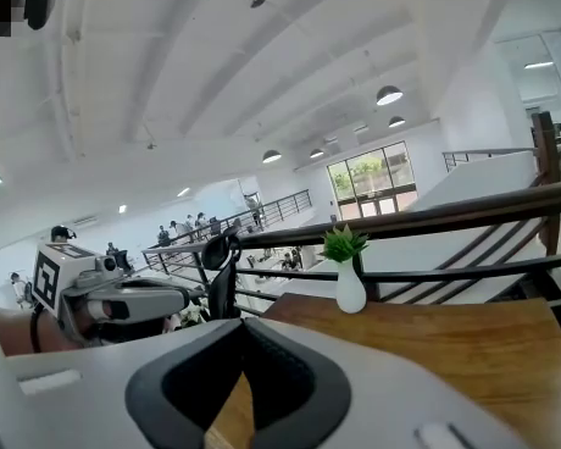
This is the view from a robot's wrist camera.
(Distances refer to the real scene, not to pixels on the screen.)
Can you measure pixel x=110, y=109 to pixel x=167, y=107?
1.20 meters.
Along the camera's viewing axis, how much farther is pixel x=201, y=86 than the vase at x=351, y=288?
2.31 meters.
What's the depth to pixel x=167, y=107?
3.01 meters.
Need depth of pixel x=161, y=67 from the camera.
1.81 meters.
Determine whether pixel x=373, y=87 is positioned at a distance of less than 7 meters from the camera.
Yes.
I want to know how far pixel x=84, y=328 is from the camera.
0.11 meters.
Give the depth of pixel x=243, y=388 relative to the camera.
0.40 meters.
